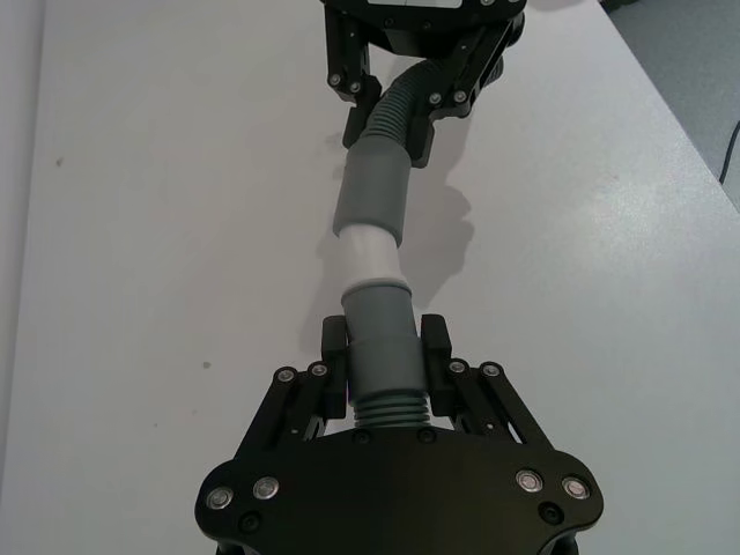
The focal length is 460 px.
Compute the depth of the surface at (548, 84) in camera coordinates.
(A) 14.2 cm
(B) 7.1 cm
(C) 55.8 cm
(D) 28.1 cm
D
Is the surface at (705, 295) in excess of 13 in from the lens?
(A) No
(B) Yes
A
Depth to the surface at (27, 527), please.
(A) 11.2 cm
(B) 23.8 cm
B
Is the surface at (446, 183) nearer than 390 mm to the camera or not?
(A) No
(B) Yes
B
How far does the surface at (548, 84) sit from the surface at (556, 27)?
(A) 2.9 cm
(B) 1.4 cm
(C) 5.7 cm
C
